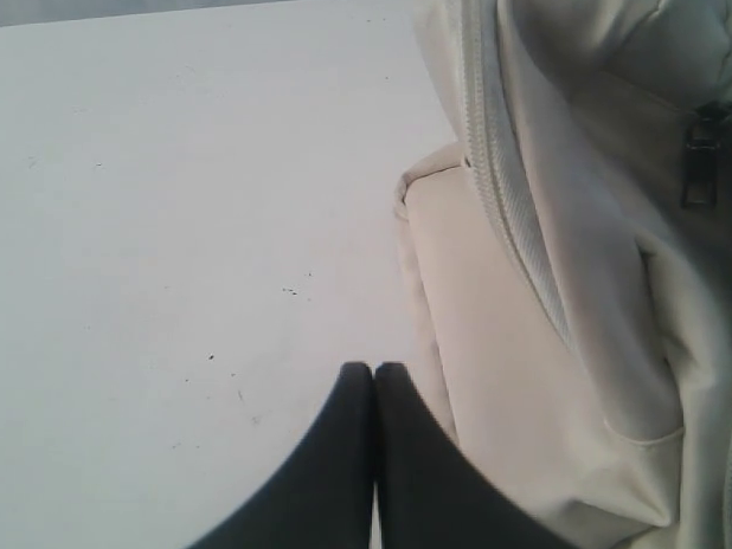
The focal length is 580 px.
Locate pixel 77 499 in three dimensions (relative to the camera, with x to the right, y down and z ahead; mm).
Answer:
(-122, 95, 253)

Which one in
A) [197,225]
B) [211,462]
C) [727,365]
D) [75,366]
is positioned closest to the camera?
[727,365]

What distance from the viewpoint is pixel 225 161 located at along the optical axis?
1.420ft

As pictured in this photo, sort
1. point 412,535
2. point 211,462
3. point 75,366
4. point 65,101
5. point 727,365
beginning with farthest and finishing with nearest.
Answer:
point 65,101 → point 75,366 → point 211,462 → point 727,365 → point 412,535

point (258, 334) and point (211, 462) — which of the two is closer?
point (211, 462)

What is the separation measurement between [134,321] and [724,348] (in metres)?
0.277

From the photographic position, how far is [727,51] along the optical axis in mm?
164

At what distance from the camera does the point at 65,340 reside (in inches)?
12.44

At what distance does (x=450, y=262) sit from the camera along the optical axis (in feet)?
1.086

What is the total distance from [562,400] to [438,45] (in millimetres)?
166

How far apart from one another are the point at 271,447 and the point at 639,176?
0.604 ft

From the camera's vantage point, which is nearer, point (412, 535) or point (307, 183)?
point (412, 535)

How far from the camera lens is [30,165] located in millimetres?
446

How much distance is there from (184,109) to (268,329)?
272 millimetres

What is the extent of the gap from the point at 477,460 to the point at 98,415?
17.7 centimetres

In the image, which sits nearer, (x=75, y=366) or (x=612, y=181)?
(x=612, y=181)

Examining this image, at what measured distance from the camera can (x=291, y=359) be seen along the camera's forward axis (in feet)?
0.971

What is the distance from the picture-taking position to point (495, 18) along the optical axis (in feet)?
0.515

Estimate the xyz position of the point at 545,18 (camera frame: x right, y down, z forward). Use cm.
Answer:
(5.0, -7.1, 16.0)

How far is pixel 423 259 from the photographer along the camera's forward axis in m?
0.336

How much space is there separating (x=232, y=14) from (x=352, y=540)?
684 mm

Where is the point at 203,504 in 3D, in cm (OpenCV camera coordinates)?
(-6.7, 9.5, 24.7)

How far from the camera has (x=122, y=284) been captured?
34.4 cm
